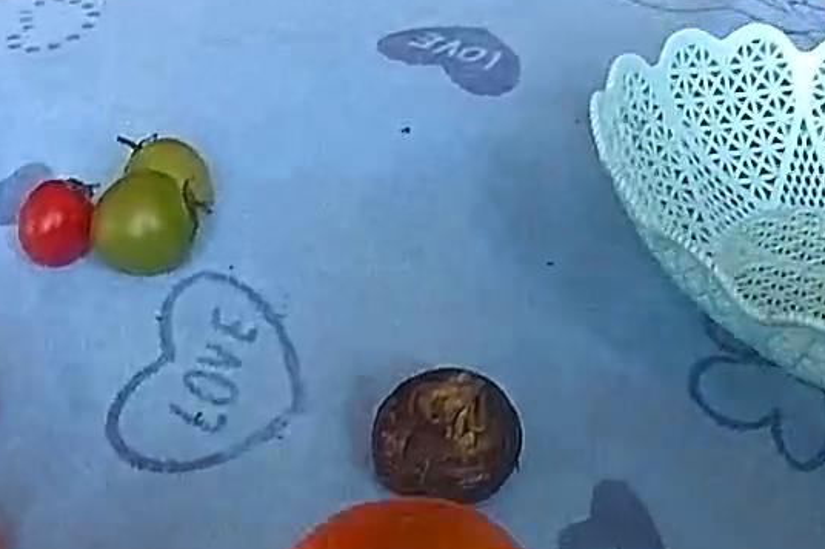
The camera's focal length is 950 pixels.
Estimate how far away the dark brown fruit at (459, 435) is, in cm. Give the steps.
Physical span ≈ 4.0 cm
Edge pixels: (372, 424), (522, 443)
Span in pixels = √((522 - 372)² + (443 - 424)²) = 151 px
Distance = focal length × physical span / span in pixels = 950 × 4.0 / 151 = 25.2 cm
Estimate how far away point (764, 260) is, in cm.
33.0
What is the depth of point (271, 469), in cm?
25.6
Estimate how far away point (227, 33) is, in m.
0.440
